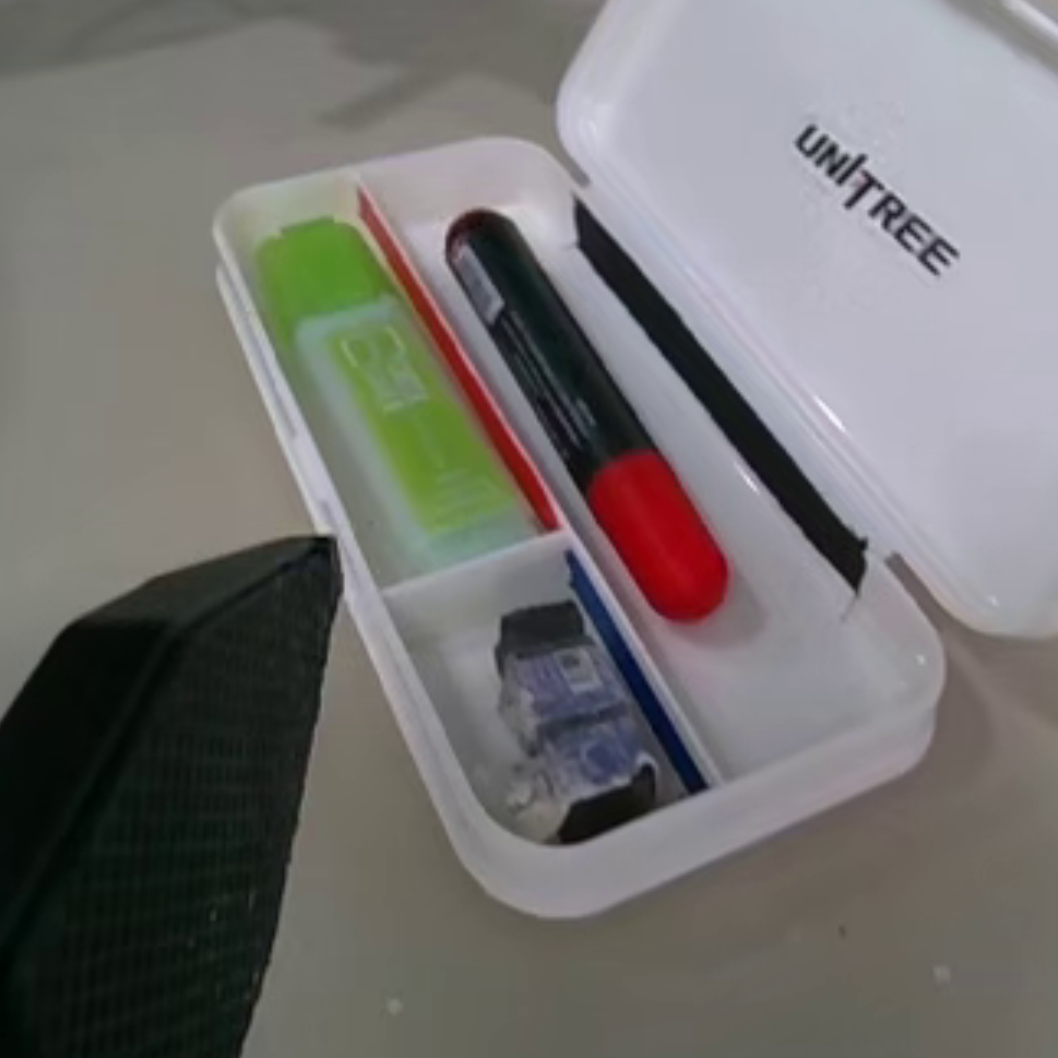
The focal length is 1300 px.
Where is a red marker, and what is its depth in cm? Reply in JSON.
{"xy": [640, 502], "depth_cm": 24.9}
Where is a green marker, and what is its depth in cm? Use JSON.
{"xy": [401, 427], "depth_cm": 26.2}
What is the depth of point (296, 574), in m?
0.092
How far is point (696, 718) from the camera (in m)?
0.236
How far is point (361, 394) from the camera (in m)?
0.268
